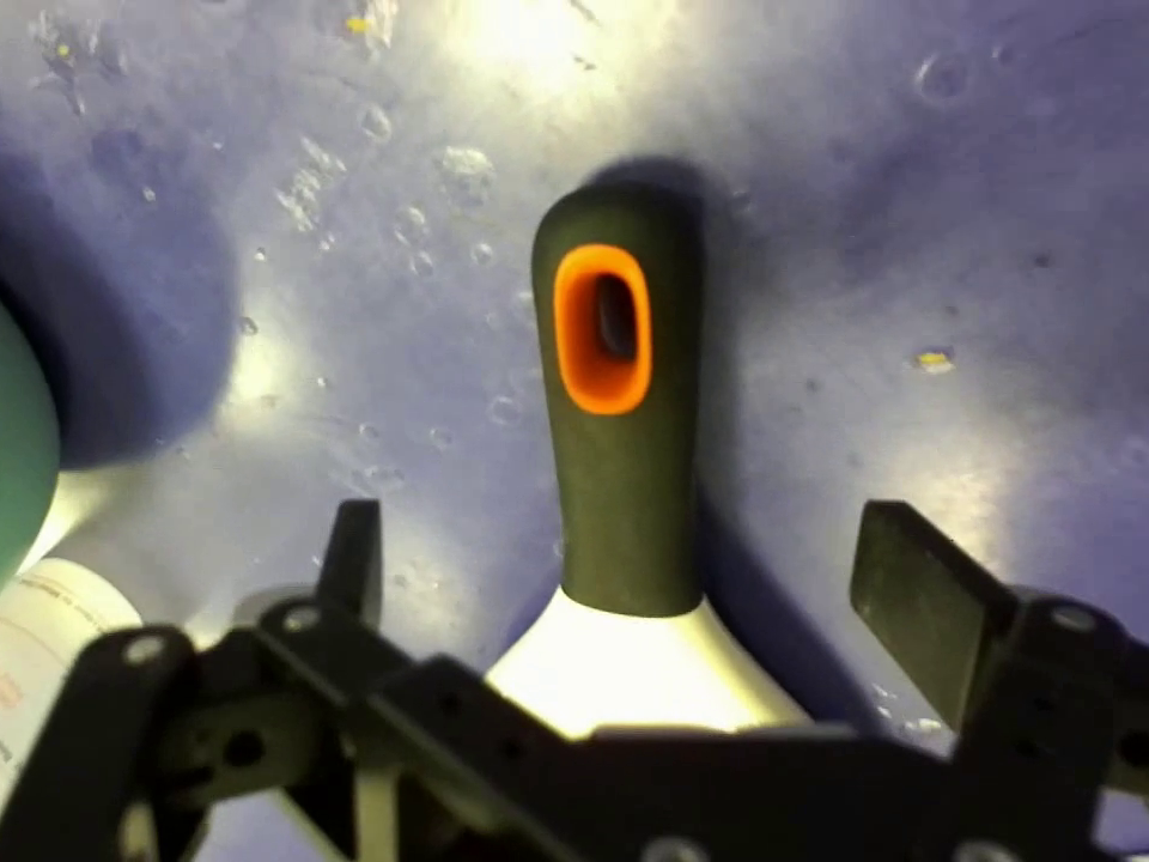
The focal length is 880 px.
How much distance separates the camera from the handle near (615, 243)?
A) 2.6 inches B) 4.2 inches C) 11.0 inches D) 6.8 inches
D
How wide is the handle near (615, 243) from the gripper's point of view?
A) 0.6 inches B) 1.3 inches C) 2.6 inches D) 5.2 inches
B
